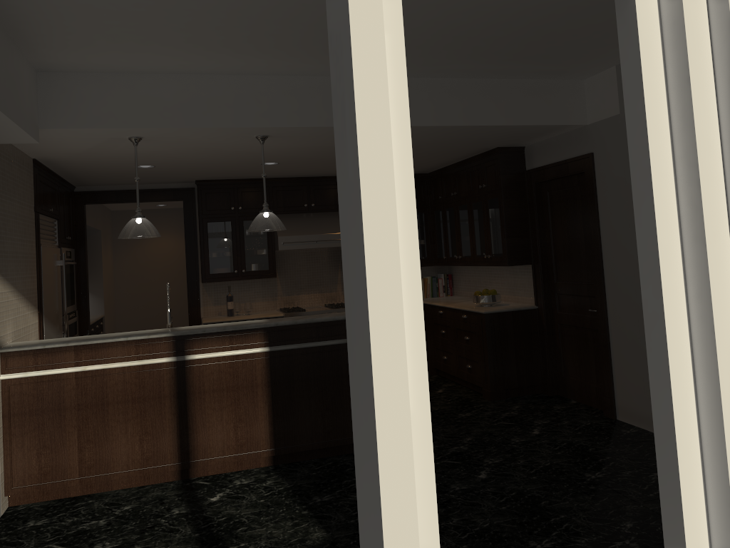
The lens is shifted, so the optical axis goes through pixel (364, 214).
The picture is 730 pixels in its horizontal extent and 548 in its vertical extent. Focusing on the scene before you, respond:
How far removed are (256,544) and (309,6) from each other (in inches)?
120

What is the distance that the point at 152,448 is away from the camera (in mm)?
4539

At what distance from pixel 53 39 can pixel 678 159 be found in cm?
370

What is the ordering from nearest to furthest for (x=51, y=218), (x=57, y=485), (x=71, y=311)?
(x=57, y=485), (x=51, y=218), (x=71, y=311)

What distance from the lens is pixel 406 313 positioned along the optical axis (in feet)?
3.81

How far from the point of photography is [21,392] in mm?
4336

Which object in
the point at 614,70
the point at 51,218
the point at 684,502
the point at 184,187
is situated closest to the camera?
the point at 684,502

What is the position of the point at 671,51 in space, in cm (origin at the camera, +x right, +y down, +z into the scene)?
(66, -35, 136)

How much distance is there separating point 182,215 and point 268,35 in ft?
25.7

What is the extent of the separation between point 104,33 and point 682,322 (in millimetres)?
3577

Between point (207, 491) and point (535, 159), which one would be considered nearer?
point (207, 491)

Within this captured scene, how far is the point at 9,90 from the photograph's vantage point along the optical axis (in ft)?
12.1

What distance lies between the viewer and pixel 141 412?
454 cm

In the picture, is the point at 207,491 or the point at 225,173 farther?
the point at 225,173

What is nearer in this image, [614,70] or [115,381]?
[115,381]

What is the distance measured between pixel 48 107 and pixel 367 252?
4118mm

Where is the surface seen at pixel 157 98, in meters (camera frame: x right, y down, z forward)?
(-1.53, -0.85, 4.65)

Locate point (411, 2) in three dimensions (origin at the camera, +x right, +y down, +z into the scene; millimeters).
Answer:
(269, -1221, 3629)

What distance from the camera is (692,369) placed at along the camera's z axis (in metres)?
1.34

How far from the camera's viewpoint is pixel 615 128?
5.29 meters

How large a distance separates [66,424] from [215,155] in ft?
8.77

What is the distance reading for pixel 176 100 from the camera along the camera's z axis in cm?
468

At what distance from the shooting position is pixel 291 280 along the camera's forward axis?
8205 mm
